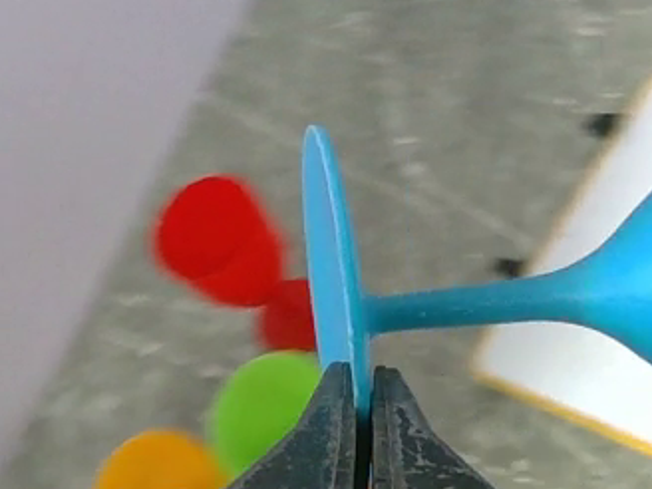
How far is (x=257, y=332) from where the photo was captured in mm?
694

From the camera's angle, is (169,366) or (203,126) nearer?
(169,366)

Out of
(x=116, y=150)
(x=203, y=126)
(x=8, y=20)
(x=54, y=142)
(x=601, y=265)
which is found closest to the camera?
(x=601, y=265)

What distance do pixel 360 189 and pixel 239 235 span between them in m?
0.16

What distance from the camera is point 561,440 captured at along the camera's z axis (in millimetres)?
554

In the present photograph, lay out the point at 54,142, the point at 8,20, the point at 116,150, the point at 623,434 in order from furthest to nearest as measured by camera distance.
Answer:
the point at 116,150 > the point at 54,142 > the point at 8,20 > the point at 623,434

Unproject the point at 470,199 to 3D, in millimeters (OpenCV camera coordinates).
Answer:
(126, -39, 674)

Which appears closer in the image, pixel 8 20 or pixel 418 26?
pixel 8 20

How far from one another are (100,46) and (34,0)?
7.9cm

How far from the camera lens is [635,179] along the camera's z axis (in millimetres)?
566

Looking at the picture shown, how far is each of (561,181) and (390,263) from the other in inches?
6.31

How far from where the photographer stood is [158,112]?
0.81m

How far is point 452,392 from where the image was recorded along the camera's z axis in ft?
1.97

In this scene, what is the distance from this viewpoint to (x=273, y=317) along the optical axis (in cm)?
68.6

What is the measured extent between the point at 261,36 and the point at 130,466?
0.52m

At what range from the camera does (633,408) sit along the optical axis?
1.437ft

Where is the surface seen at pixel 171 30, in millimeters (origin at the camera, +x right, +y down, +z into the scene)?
(-154, -214, 805)

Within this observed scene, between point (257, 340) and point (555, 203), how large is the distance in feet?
0.93

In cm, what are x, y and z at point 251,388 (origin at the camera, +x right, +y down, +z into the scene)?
(-4.7, 9.2, 49.8)

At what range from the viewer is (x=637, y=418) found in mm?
432

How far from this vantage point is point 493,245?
645 millimetres

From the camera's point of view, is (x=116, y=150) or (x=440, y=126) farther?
(x=116, y=150)

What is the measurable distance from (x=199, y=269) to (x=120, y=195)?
0.24m
